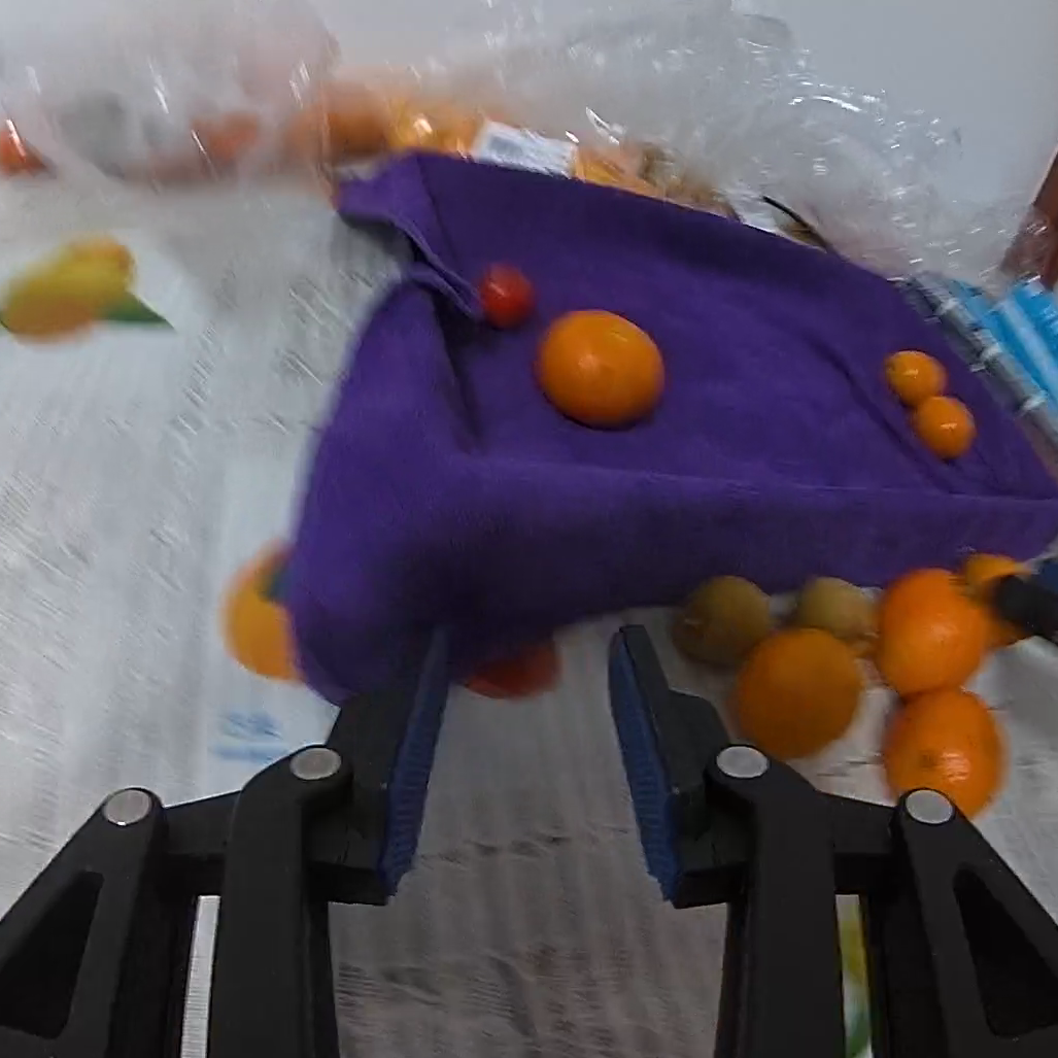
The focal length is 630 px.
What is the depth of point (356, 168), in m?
0.323
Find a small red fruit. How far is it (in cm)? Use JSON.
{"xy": [505, 289], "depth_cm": 22.3}
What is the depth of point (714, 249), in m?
0.322
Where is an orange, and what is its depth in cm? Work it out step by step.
Position in the image: (596, 360)
Edges: (537, 368), (662, 368)
Size in the image = 662 − 537 = 125 px
Physical size ≈ 4.1 cm
Depth = focal length × physical size ÷ size in the image = 630 × 4.1 ÷ 125 = 20.7 cm
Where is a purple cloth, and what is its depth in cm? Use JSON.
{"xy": [465, 508], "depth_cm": 13.0}
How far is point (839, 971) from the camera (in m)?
0.040
